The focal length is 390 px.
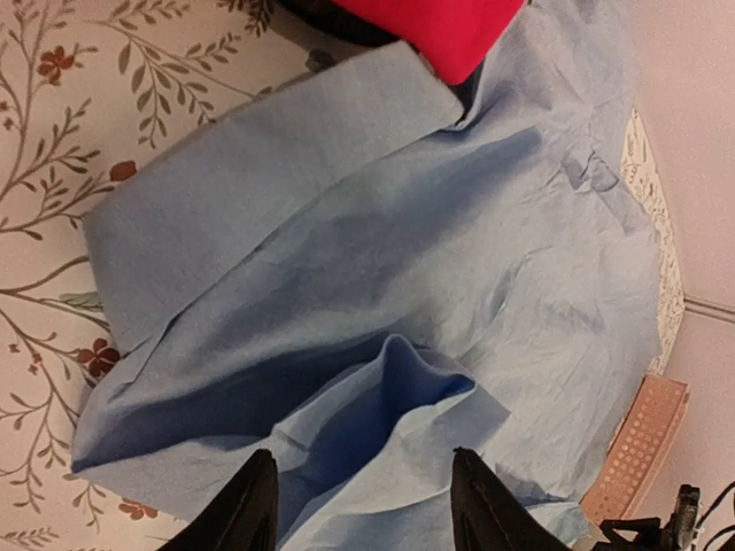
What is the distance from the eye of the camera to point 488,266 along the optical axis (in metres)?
0.193

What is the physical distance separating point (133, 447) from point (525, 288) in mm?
237

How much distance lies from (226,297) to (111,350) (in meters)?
0.050

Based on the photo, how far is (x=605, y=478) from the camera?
0.497 meters

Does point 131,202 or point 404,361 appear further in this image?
point 404,361

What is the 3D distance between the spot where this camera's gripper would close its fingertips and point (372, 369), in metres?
0.054

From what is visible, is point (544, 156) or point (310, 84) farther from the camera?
point (544, 156)

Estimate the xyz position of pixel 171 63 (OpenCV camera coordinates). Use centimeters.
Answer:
(-6.8, -7.3, 11.4)

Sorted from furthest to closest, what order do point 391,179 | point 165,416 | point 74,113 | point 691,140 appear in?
point 691,140
point 391,179
point 165,416
point 74,113

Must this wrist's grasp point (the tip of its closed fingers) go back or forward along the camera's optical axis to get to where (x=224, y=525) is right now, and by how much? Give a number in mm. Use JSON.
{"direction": "back", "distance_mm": 35}

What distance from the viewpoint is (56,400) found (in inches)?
4.38

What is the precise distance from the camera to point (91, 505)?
12.2cm

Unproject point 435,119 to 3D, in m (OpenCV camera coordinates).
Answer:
(0.028, -0.058, 0.142)

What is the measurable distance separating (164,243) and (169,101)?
0.053 m

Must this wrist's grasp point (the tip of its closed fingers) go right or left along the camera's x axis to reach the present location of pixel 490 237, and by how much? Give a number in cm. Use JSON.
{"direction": "right", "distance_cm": 6.0}

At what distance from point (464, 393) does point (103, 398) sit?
0.136 meters

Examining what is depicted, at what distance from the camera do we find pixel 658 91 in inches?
12.32

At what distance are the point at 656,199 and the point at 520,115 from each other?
386mm

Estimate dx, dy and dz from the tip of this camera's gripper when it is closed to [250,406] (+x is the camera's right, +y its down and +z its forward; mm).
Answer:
(-45, 2, 50)

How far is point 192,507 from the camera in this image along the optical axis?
0.463 ft

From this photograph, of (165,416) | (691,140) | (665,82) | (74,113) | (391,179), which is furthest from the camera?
(691,140)

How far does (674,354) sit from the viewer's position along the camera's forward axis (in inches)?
27.24

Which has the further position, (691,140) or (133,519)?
(691,140)

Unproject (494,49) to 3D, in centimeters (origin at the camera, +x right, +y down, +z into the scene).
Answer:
(6.3, -10.6, 16.1)

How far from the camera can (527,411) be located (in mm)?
295

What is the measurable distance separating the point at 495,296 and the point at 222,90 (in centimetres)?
17.0

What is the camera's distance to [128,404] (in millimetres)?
117
